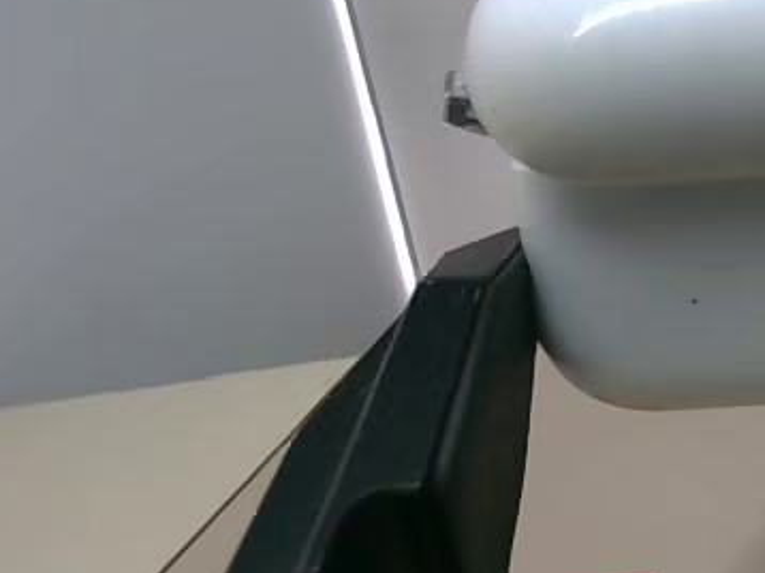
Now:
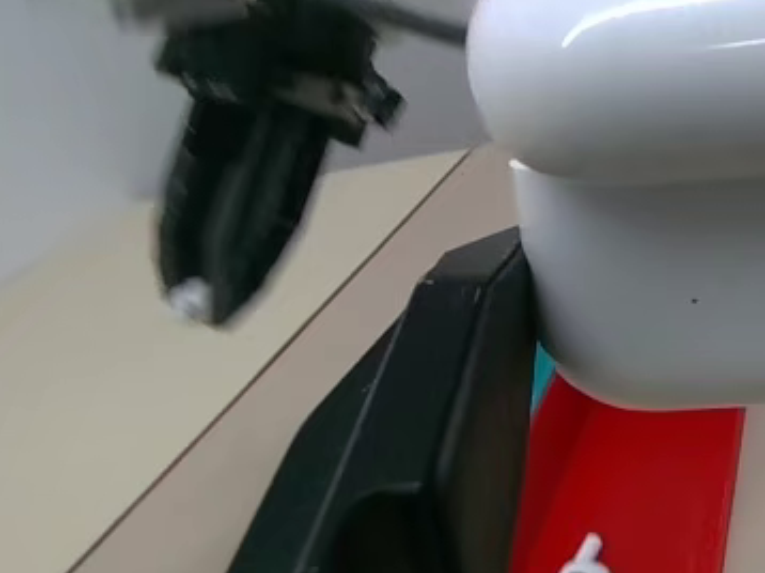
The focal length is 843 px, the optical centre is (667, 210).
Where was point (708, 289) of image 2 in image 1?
moved
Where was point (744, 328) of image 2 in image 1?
moved
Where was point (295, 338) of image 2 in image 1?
out of view
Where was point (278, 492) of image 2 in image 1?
on the gripper
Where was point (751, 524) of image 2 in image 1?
out of view
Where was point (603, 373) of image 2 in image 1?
on the gripper
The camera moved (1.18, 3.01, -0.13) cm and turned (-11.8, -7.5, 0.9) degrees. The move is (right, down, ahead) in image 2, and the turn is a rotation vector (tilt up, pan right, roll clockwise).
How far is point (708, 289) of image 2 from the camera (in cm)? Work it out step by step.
Match in image 1: it moved, so can't triangulate
Estimated depth ≈ 8.7 cm
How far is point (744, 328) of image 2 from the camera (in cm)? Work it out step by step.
Match in image 1: it moved, so can't triangulate
Estimated depth ≈ 8.8 cm
